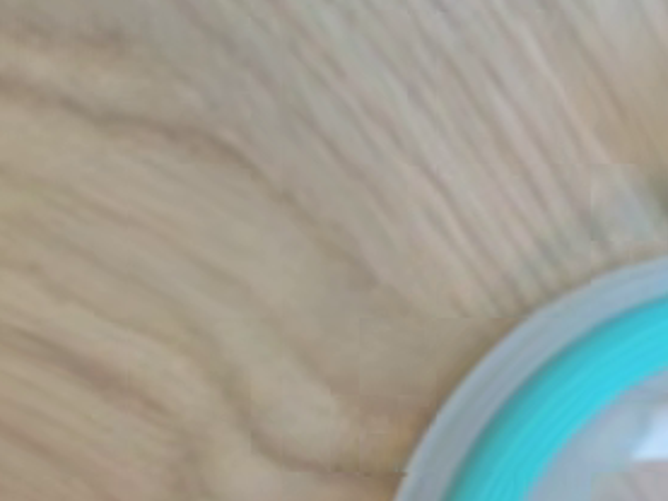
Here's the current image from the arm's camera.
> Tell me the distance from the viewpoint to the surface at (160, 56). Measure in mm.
128mm
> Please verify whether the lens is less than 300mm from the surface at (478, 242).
yes
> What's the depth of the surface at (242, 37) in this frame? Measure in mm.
130mm
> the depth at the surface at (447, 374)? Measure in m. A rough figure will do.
0.14m
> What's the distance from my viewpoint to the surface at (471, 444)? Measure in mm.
145mm
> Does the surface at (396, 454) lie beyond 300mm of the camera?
no
